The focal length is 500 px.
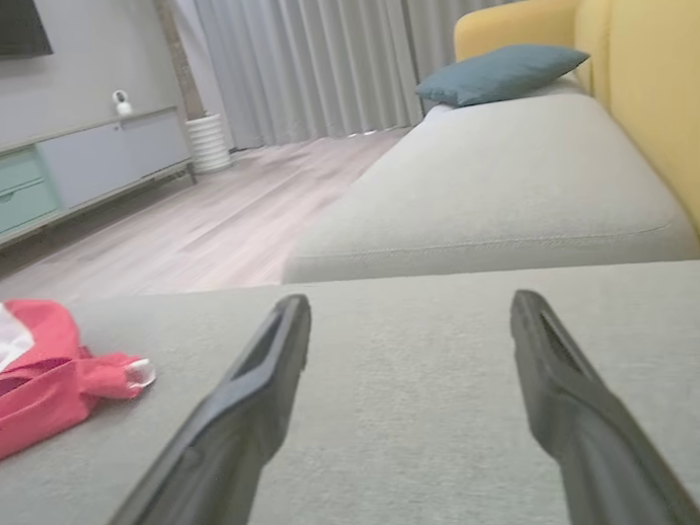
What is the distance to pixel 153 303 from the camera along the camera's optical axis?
1.865ft

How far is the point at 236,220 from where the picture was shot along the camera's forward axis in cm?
229.2

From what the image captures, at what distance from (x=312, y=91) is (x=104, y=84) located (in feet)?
4.756

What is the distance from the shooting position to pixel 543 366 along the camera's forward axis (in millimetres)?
83

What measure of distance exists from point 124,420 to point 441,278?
0.905ft

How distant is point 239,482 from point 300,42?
162.78 inches

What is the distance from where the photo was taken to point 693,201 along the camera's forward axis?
1.997ft

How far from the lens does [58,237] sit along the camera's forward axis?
268.1 centimetres

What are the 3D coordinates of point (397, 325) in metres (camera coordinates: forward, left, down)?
(0.378, -0.036, 0.048)

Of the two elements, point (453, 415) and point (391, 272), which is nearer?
point (453, 415)

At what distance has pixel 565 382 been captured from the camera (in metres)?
0.079

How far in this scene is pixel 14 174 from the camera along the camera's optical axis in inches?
90.29

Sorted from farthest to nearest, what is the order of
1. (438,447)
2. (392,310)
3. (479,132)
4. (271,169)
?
(271,169)
(479,132)
(392,310)
(438,447)

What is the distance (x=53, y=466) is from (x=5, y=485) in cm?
2.9

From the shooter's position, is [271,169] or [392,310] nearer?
[392,310]

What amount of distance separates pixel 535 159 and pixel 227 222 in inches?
67.84

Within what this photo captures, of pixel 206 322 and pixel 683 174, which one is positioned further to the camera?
pixel 683 174

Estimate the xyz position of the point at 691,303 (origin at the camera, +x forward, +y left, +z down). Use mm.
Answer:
(316, -232, 28)

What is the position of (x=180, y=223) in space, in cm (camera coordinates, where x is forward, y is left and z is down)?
(242.2, 78.0, -18.1)

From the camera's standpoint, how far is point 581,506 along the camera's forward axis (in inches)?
2.68

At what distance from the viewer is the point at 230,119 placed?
4261 millimetres

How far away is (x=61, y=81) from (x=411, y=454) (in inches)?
128.45

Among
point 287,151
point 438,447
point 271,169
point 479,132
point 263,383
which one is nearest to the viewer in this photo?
point 263,383
